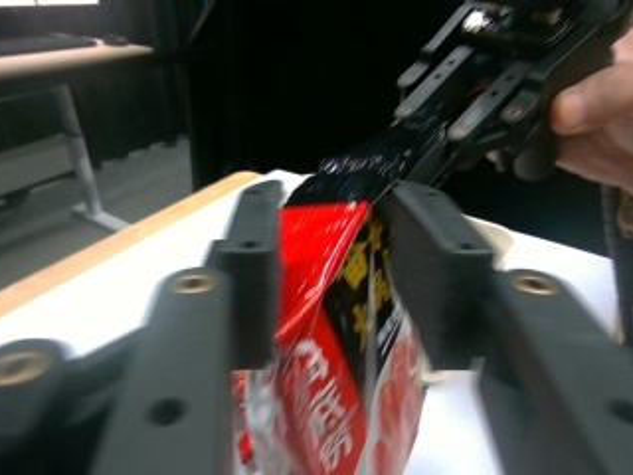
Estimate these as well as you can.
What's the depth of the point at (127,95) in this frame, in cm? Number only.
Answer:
237.5
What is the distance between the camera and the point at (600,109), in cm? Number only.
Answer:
18.5
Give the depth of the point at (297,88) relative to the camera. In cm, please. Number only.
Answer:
134.4
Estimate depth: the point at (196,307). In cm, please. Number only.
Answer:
6.8
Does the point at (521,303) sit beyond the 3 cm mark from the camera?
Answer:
Yes
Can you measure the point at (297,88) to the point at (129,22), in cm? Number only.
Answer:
140.8
